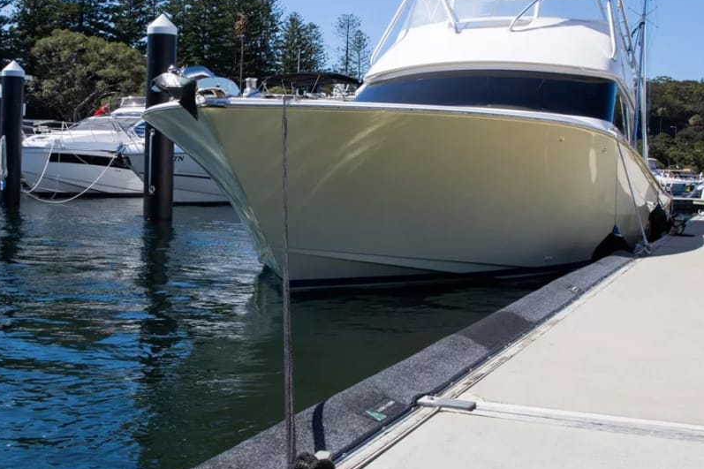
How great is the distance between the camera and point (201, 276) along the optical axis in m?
12.9

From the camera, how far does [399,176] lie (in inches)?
382

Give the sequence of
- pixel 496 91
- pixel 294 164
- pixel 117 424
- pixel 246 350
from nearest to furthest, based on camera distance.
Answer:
pixel 117 424, pixel 246 350, pixel 294 164, pixel 496 91

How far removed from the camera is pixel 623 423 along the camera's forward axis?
408 centimetres

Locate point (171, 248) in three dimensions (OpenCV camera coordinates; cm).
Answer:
(-319, 26, 1681)

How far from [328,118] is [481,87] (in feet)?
10.9

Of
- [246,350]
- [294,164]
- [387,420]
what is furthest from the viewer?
[294,164]

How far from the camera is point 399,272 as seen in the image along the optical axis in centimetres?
1076

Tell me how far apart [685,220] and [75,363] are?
1792cm

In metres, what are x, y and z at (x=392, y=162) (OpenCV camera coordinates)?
(0.39, -0.72, 9.54)

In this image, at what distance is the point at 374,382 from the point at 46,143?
29.6 m

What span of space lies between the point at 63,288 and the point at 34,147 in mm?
22065

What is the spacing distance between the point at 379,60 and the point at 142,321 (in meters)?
5.84

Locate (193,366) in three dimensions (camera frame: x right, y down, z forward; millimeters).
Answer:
(-1198, 1003, 7237)

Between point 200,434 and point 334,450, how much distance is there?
2155 mm

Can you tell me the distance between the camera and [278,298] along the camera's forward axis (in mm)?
11145

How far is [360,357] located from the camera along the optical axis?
25.7ft

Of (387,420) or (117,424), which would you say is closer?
(387,420)

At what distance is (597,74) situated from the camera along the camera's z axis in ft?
39.8

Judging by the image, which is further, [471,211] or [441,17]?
[441,17]

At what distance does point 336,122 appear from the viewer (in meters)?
9.09

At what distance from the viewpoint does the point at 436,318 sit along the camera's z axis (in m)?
9.59
